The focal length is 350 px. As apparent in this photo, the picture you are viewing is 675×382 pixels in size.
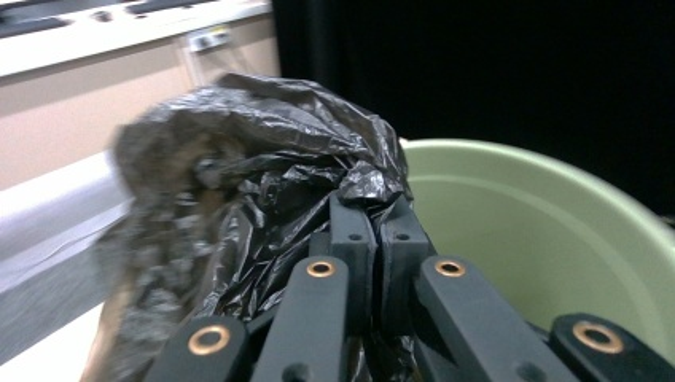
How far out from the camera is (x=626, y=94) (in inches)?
31.60

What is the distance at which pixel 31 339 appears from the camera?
107.5 centimetres

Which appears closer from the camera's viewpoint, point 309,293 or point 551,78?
point 309,293

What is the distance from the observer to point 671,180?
77.8cm

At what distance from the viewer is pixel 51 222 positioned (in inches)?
60.59

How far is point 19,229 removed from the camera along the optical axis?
150.2 centimetres

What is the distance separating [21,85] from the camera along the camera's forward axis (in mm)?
1144

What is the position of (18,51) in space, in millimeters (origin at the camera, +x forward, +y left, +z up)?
(1124, 1044, 457)

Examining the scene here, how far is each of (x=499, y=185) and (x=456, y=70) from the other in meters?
1.01

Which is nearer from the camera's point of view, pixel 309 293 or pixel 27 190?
pixel 309 293

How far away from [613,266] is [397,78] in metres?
1.23

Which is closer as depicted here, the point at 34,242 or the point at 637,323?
the point at 637,323

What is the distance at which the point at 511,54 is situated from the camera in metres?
0.99

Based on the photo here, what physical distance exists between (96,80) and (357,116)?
149.2 centimetres

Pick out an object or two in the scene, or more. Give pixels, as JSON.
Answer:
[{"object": "bag", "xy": [263, 159]}]

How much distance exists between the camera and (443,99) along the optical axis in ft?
4.00

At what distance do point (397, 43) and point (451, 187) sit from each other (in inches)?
45.23

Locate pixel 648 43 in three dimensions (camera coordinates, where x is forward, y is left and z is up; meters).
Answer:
(0.748, -0.677, 0.321)
